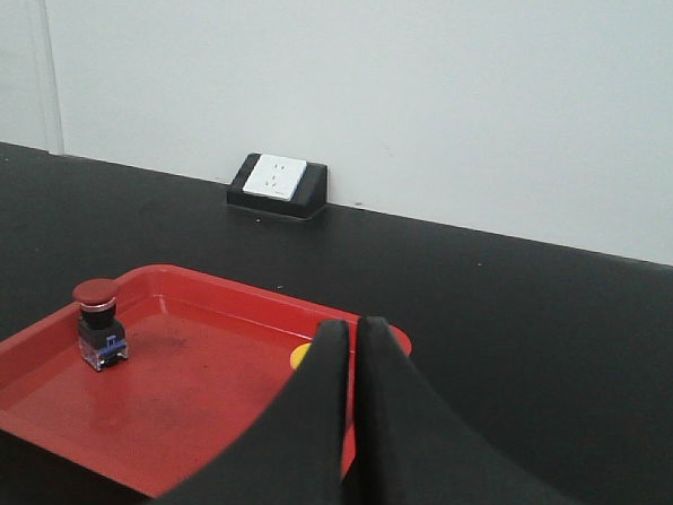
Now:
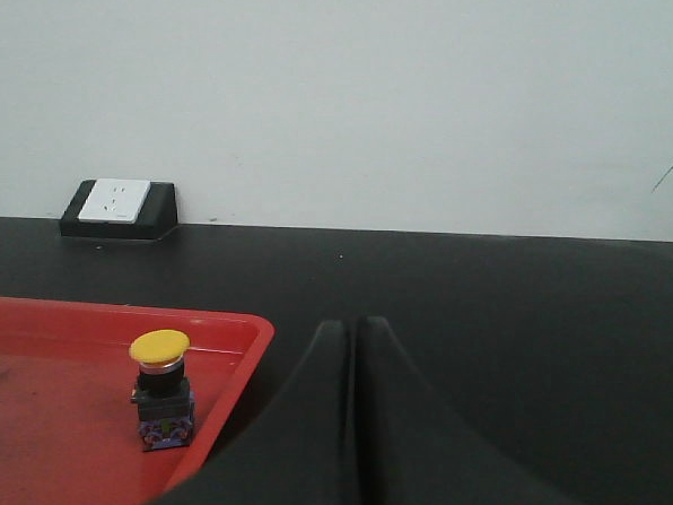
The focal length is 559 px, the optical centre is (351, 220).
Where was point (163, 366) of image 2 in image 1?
hidden
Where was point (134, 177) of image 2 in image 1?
[293, 156]
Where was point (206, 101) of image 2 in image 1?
[367, 91]
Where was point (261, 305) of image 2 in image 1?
[398, 308]
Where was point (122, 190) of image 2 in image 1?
[282, 168]
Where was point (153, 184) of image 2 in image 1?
[309, 165]
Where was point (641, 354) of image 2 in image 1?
out of view
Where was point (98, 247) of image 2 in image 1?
[257, 220]
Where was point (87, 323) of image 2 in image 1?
[249, 305]
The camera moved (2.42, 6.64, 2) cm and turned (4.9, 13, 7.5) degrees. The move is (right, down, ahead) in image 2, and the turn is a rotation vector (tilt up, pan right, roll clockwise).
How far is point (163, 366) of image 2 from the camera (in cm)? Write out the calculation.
In image 1: hidden, so can't triangulate
Depth by eye: about 37.5 cm
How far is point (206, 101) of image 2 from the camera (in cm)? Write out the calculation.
In image 1: (367, 91)
Lens distortion: small
Without the rotation = (367, 91) rotated by (-4.9, -13, -7.5) degrees = (226, 146)
Disparity in y = 146 - 101 = 45 px
Pixels from centre = 146 - 220 = -74 px
Depth = (focal length * move down - pixels from centre * move ahead) / disparity = (559 * 6.64 - (-74) * 2) / 45 = (3711.76 - (-148)) / 45 = 3859.76 / 45 = 85.8 cm
